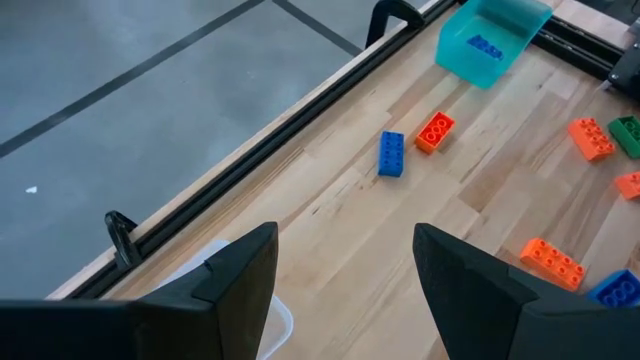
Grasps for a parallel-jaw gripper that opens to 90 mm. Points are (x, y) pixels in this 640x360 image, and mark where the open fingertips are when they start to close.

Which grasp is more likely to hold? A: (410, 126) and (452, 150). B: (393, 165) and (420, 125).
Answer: A

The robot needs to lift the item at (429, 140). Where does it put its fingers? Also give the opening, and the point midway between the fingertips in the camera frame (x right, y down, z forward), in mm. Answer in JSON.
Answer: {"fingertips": [[417, 126], [448, 145]], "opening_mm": 54, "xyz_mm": [168, -71, 489]}

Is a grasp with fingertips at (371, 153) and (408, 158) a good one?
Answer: Yes

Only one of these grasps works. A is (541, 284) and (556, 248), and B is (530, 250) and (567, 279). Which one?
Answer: A

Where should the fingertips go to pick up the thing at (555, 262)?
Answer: [[518, 243], [580, 287]]

